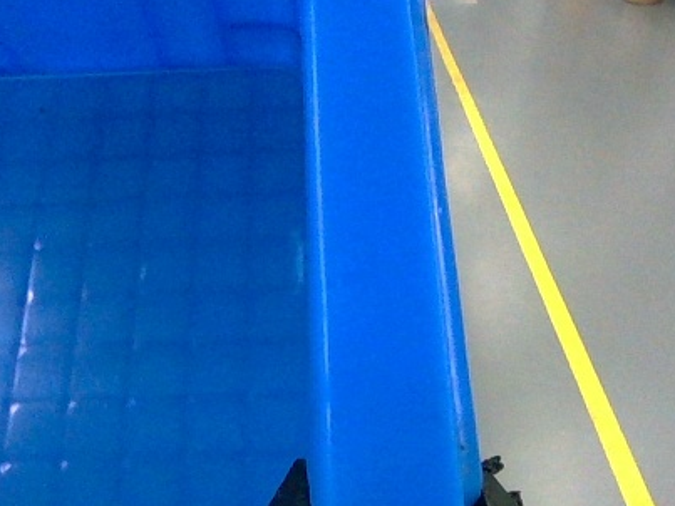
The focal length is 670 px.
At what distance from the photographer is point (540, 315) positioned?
1.763m

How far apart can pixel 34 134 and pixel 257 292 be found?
0.112m

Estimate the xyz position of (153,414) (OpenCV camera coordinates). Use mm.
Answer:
(-64, 56, 227)

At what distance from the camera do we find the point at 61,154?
270 millimetres

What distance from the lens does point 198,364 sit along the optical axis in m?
0.239

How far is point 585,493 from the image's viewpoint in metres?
1.309

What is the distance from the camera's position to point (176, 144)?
0.907ft

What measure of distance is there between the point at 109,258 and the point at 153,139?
0.176 feet

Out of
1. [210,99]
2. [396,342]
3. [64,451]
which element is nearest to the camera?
[396,342]

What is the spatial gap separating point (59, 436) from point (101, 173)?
0.342 ft

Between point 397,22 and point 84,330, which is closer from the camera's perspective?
point 397,22

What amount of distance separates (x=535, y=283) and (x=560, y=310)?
12.1 cm

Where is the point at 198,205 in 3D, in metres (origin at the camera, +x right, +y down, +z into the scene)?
(-0.055, -0.019, 0.269)

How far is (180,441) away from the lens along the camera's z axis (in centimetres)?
22.4

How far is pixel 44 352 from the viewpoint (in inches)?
9.32

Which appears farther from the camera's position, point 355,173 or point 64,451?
point 64,451

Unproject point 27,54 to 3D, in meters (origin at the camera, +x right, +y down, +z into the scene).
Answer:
(-0.124, -0.079, 0.273)

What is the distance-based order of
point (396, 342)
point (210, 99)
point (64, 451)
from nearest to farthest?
point (396, 342) → point (64, 451) → point (210, 99)

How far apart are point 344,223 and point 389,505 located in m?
0.033

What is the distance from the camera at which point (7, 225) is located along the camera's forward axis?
0.258m

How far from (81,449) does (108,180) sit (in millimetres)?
106

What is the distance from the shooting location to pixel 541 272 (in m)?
1.912
